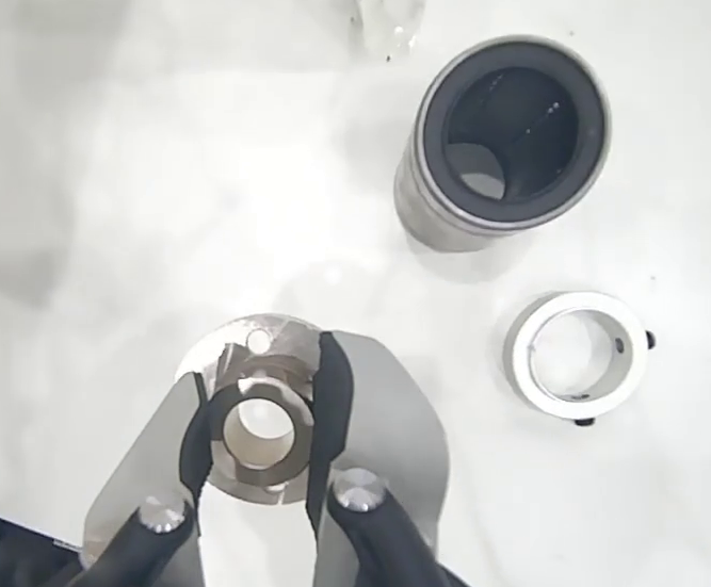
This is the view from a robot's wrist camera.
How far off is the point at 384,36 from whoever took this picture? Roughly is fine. 22 centimeters
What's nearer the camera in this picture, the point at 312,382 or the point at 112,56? the point at 312,382
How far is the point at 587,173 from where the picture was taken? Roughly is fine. 15 centimeters
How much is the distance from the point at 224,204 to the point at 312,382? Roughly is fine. 12 centimeters
